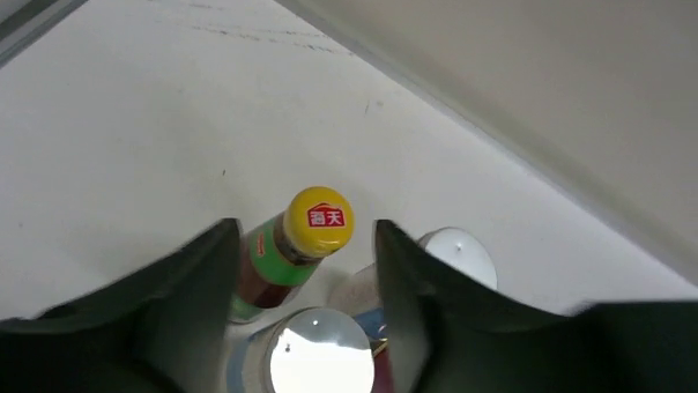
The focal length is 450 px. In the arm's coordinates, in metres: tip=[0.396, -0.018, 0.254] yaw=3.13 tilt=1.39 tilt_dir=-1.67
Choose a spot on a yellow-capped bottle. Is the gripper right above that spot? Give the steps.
Yellow-capped bottle: pixel (283, 251)
Spot straight below the gripper: (193, 338)
Offset right in the picture ≈ 0.018 m
Offset up in the picture ≈ 0.019 m
Picture right, in the arm's axes = (cos(yaw), sin(yaw)) = (cos(3.13), sin(3.13)) = (-1.000, 0.012)
Picture up, in the arm's axes = (-sin(yaw), cos(yaw)) = (-0.012, -1.000)
Move = offset right * picture right + offset up * picture up = 0.018 * (-1.000, 0.012) + 0.019 * (-0.012, -1.000) = (-0.018, -0.019) m
Target = tip + move = (0.396, -0.018) + (-0.018, -0.019) = (0.378, -0.037) m
Length of the move = sqrt((-0.018)^2 + (-0.019)^2) = 0.026 m
Lined up (within 0.02 m)? 0.026 >= 0.02, so no
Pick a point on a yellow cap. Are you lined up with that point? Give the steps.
Yellow cap: pixel (319, 216)
Spot straight below the gripper: (193, 338)
Offset right in the picture ≈ 0.026 m
Offset up in the picture ≈ 0.028 m
Picture right, in the arm's axes = (cos(yaw), sin(yaw)) = (cos(3.13), sin(3.13)) = (-1.000, 0.012)
Picture up, in the arm's axes = (-sin(yaw), cos(yaw)) = (-0.012, -1.000)
Move = offset right * picture right + offset up * picture up = 0.026 * (-1.000, 0.012) + 0.028 * (-0.012, -1.000) = (-0.026, -0.028) m
Target = tip + move = (0.396, -0.018) + (-0.026, -0.028) = (0.370, -0.046) m
Length of the move = sqrt((-0.026)^2 + (-0.028)^2) = 0.038 m
Lined up (within 0.02 m)? 0.038 >= 0.02, so no
